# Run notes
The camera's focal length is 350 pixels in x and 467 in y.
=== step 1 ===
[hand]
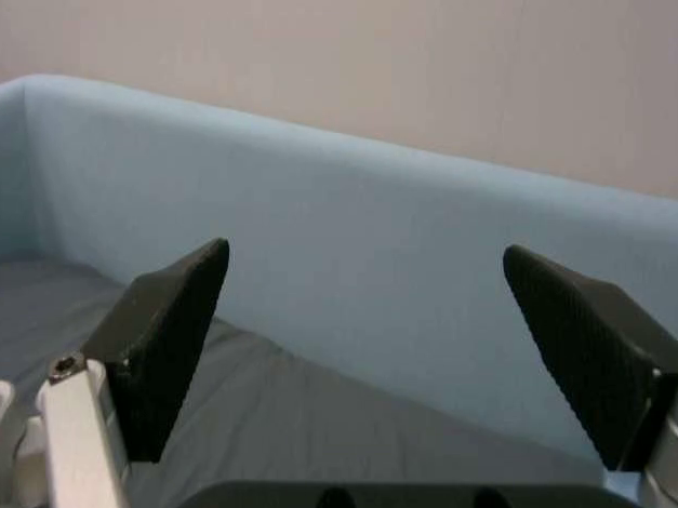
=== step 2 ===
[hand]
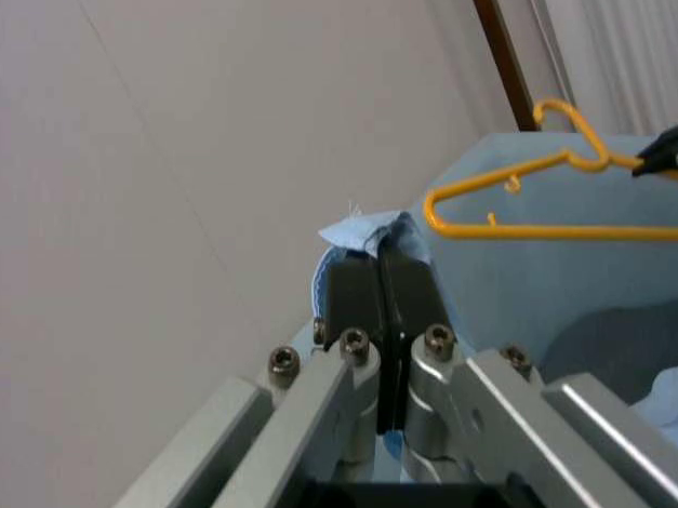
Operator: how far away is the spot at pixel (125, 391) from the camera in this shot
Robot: Around 56.5cm.
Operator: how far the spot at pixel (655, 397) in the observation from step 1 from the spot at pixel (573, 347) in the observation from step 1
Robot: roughly 2.1cm
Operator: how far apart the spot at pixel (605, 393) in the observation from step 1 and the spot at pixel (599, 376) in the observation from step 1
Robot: Somewhere around 0.3cm.
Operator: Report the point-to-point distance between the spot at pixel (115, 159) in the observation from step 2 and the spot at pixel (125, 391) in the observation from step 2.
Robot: About 28.5cm.
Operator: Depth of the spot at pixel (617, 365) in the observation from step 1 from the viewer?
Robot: It's about 8.0cm away.
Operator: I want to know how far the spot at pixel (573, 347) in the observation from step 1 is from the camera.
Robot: About 9.4cm from the camera.
